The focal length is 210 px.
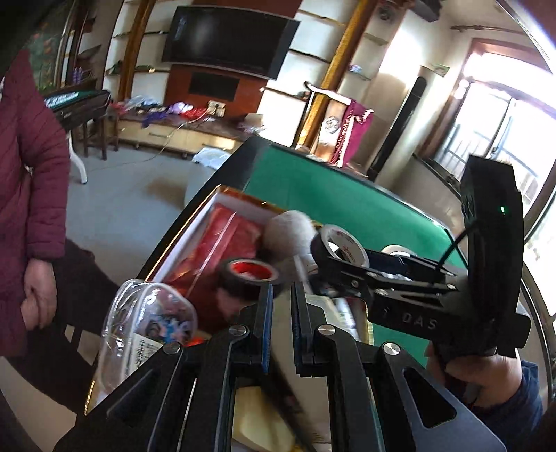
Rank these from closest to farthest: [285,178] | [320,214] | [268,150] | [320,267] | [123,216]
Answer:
[320,267]
[320,214]
[285,178]
[268,150]
[123,216]

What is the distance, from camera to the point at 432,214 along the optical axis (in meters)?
1.439

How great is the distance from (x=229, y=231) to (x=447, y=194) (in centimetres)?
179.4

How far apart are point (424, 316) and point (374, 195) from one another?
0.561 metres

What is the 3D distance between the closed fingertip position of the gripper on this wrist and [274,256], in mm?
111

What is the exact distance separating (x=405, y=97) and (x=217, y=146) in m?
1.747

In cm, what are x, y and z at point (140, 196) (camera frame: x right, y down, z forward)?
(-95.4, -27.2, 121.6)

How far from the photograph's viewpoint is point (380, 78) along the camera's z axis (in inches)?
55.17

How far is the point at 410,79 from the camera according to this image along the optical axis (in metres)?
1.248

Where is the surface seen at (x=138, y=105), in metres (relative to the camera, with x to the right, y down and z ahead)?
(-1.426, -1.314, 1.499)

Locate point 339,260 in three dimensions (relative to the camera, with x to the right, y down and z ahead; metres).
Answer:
(0.045, 0.019, 0.156)

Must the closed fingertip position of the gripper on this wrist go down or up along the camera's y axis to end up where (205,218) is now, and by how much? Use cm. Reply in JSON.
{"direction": "up", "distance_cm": 5.4}

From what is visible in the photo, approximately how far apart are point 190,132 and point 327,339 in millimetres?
1890

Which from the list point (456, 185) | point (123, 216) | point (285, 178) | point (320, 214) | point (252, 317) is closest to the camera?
point (252, 317)

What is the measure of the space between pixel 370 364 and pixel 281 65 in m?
2.030

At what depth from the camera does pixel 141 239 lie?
1.016m

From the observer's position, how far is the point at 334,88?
157.6 cm

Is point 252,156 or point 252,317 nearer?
point 252,317

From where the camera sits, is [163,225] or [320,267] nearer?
[320,267]

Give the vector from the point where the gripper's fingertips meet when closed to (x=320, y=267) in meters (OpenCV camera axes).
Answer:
(0.033, -0.009, 0.040)

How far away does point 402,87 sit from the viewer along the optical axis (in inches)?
54.93

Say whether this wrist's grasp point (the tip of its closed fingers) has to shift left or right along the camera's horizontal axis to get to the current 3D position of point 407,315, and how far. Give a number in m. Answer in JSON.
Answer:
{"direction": "right", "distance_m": 0.070}

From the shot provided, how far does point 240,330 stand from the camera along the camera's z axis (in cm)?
7.6

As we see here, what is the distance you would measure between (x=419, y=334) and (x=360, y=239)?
0.307 m

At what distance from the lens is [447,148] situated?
1.491 meters

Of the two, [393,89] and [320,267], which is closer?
[320,267]

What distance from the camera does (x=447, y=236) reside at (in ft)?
2.067
